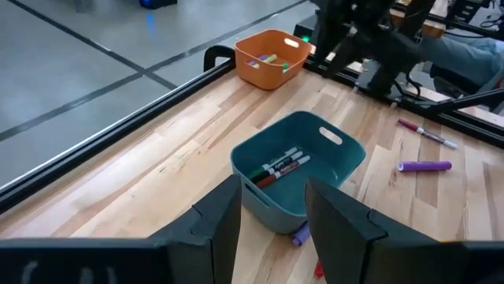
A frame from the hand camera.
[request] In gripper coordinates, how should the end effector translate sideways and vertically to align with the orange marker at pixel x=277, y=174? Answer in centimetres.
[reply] right: 3.0, then down: 14.5
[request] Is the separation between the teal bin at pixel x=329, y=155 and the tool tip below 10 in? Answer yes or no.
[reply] no
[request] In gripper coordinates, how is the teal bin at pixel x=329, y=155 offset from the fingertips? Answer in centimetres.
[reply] right: 12.9, then down: 12.4, then forward: 34.0
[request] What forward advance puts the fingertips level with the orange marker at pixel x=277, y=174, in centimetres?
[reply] 30.1
